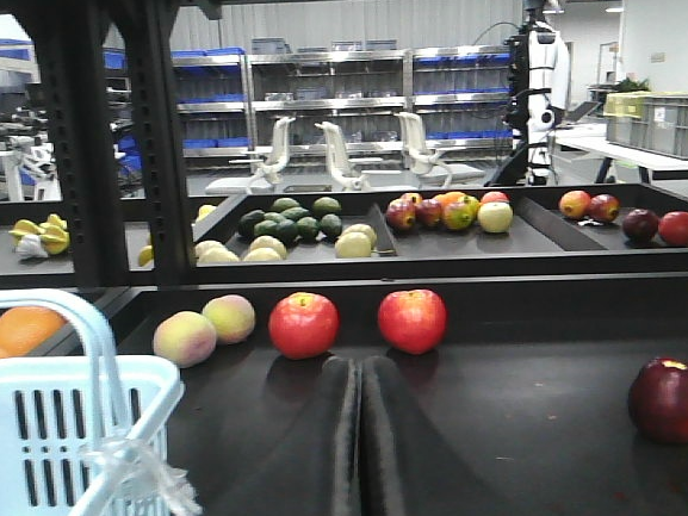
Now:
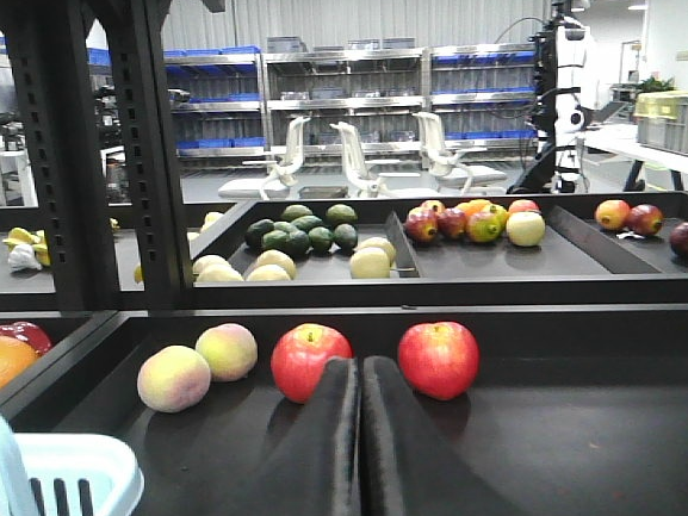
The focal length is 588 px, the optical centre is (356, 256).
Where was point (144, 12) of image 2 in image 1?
[157, 21]
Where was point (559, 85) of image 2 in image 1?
[531, 86]
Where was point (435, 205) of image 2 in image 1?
[414, 197]
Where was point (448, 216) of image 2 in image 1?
[426, 206]
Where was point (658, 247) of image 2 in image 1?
[614, 232]
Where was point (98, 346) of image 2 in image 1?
[117, 313]
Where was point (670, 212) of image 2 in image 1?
[628, 202]
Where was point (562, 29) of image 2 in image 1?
[534, 33]
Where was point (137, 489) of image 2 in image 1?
[177, 394]
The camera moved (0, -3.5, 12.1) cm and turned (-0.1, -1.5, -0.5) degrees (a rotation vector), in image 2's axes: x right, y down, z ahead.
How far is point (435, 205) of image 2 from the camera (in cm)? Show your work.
In image 1: (414, 197)
Lens distortion: small
With the camera's turn undone = (414, 197) rotated by (0.1, 1.5, 0.5) degrees = (430, 196)
Parallax in y = 196 - 205 = -9 px, too small to triangulate
Depth ≈ 149.5 cm
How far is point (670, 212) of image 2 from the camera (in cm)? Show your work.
In image 1: (628, 202)
Lens distortion: small
With the camera's turn undone = (628, 202) rotated by (0.1, 1.5, 0.5) degrees = (647, 203)
Parallax in x = 647 - 670 = -23 px
Pixels from centre = 647 - 356 = 291 px
Depth = (focal length * move right - pixels from centre * move ahead) / parallax = (588 * 0 - 291 * 12.1) / (-23) = (0 - 3521.1) / (-23) = -3521.1 / (-23) = 153.1 cm
